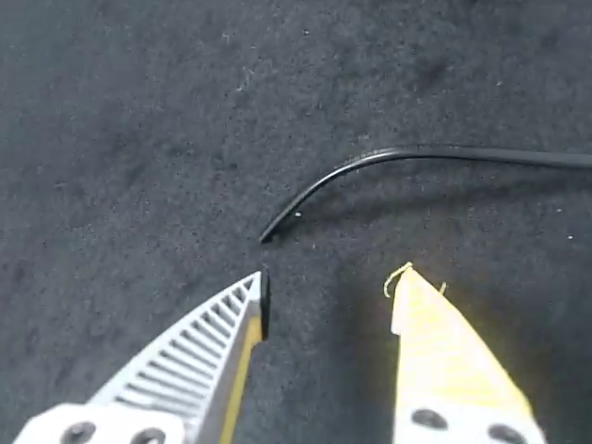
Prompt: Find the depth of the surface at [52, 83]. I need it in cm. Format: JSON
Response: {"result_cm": 20.1}

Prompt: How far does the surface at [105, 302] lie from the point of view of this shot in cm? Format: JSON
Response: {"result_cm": 16.7}

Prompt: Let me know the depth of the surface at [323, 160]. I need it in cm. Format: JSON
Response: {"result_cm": 16.6}

